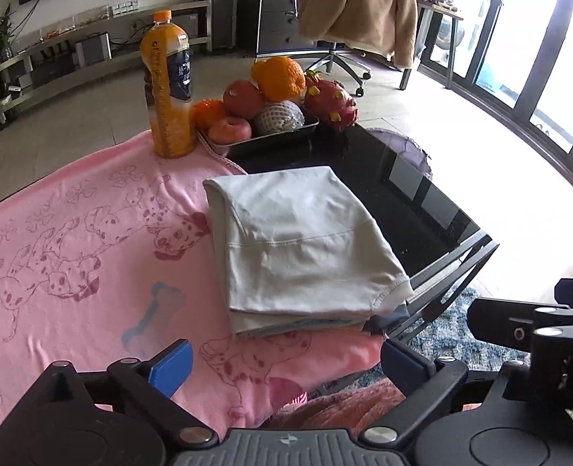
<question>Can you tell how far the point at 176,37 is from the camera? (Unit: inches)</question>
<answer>~16.6 inches</answer>
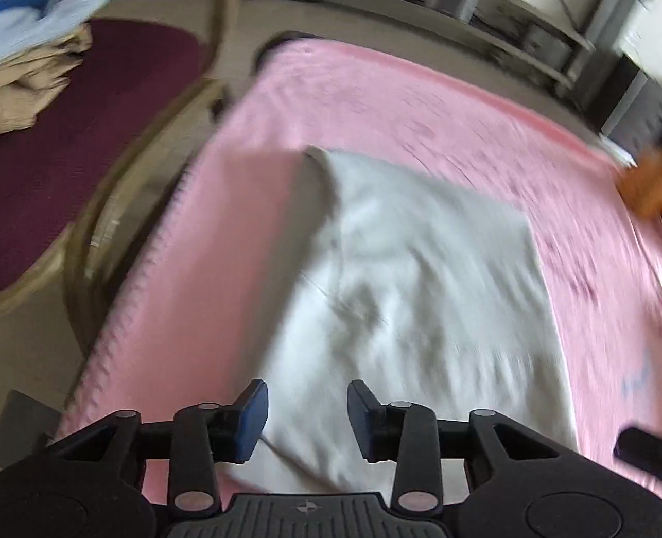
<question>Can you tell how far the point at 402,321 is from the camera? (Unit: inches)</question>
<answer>~8.8 inches</answer>
